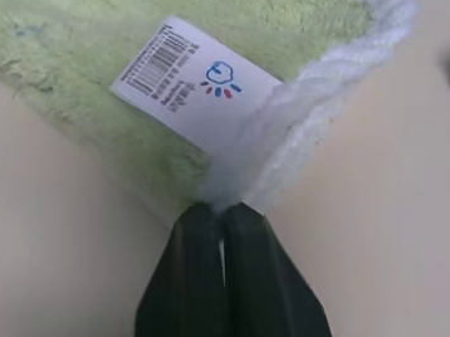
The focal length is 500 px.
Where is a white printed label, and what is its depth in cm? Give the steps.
Position in the image: (190, 81)
Opposite edges: (168, 128), (222, 44)
Apparent span = sqrt((222 - 168)^2 + (128 - 44)^2) = 100 px
Real span ≈ 3.2 cm
Distance from the camera = focal length * real span / apparent span = 500 * 3.2 / 100 = 16.0 cm
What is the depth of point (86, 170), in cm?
16.4
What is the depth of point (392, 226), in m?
0.14
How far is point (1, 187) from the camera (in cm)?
16.7
